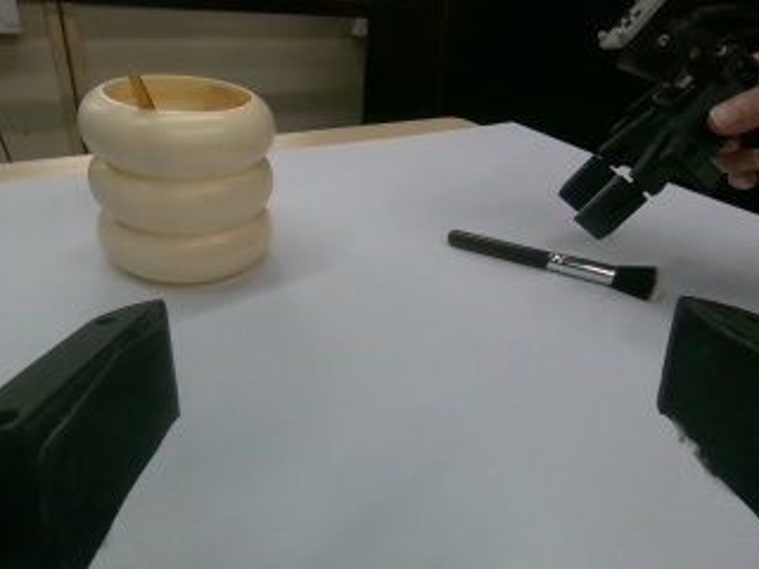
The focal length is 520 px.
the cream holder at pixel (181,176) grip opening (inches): 4
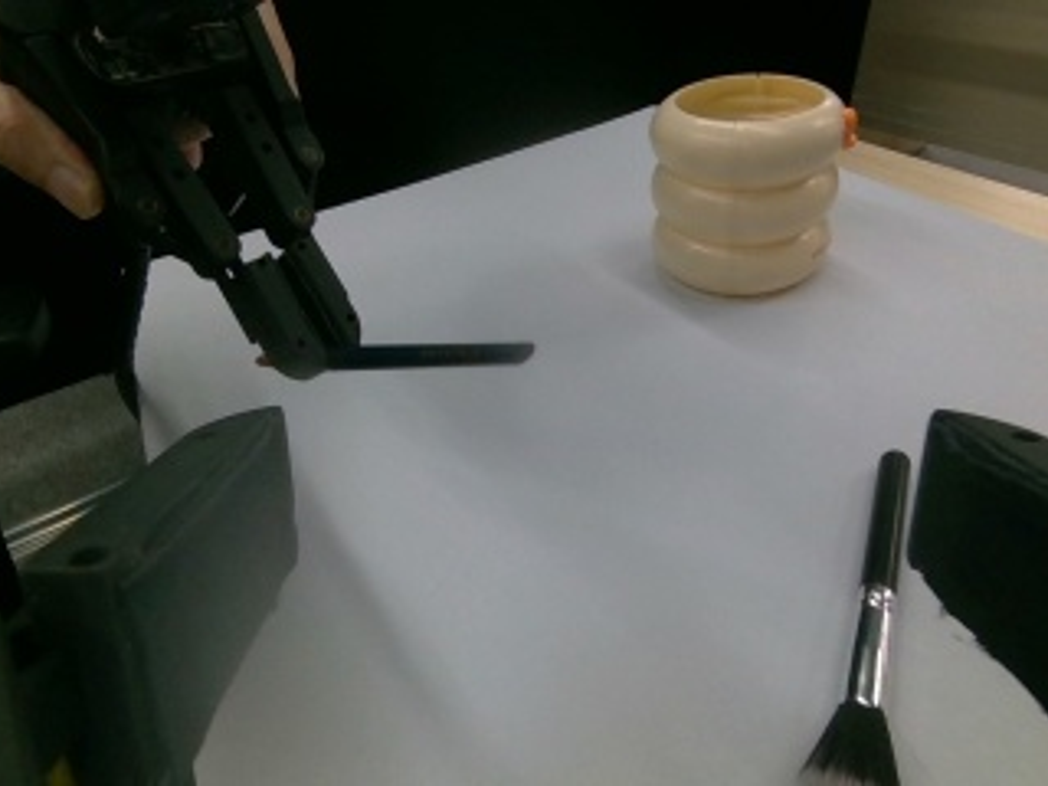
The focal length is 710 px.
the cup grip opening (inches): 4
